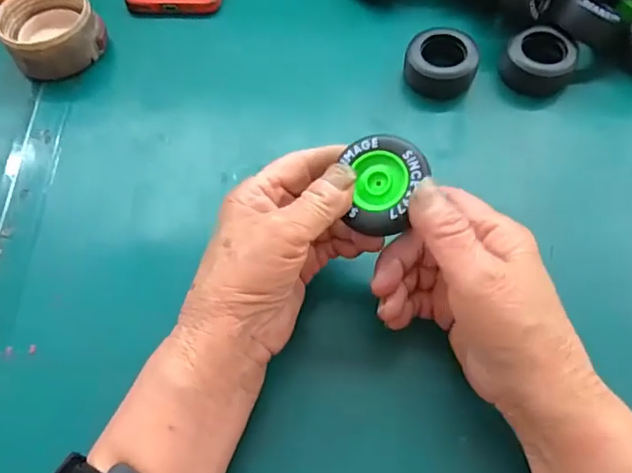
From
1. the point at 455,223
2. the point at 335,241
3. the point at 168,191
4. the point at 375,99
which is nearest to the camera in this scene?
the point at 455,223

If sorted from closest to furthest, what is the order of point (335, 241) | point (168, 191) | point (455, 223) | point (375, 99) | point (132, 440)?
point (132, 440) < point (455, 223) < point (335, 241) < point (168, 191) < point (375, 99)

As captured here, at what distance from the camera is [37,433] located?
0.293m

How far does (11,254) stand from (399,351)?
0.804 feet

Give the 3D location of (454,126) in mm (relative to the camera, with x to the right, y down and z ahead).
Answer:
(93, -74, 373)

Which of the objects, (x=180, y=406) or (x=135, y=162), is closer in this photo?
(x=180, y=406)

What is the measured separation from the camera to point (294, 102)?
391 mm

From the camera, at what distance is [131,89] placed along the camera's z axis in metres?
0.398

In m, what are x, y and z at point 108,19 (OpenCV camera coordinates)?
(-0.167, -0.174, 0.432)

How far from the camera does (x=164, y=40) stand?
0.419m

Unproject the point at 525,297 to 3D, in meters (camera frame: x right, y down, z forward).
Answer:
(0.089, 0.026, 0.234)

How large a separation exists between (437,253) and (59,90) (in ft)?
1.024

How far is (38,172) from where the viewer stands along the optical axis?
359 millimetres

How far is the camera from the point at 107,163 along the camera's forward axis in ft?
1.194

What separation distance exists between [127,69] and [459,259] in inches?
11.78

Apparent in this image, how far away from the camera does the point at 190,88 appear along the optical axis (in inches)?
15.65

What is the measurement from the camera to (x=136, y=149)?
0.370 m

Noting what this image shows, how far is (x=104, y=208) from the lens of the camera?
346 millimetres

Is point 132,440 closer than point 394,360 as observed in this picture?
Yes

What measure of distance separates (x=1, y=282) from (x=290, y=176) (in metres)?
0.191

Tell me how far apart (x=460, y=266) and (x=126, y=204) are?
220 millimetres

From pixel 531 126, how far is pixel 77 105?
32.3cm

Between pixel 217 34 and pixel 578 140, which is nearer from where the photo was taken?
pixel 578 140
